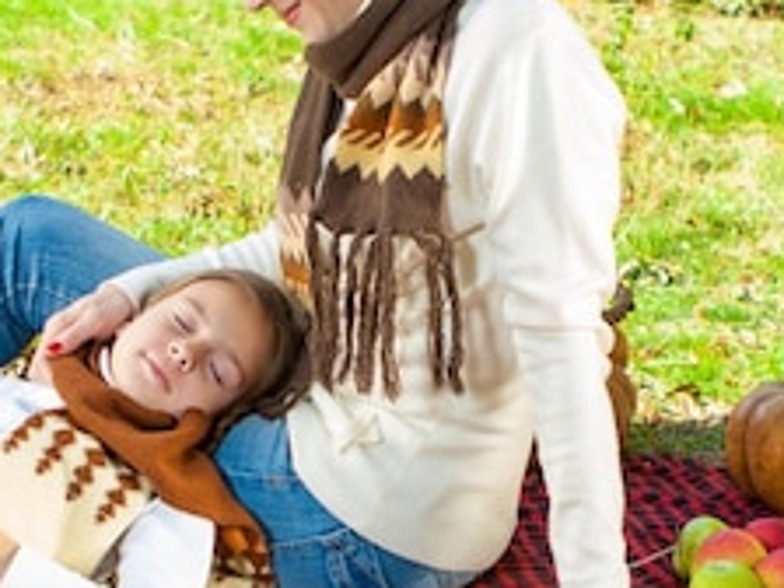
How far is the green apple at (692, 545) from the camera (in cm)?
496.5
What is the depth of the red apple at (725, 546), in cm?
479.7
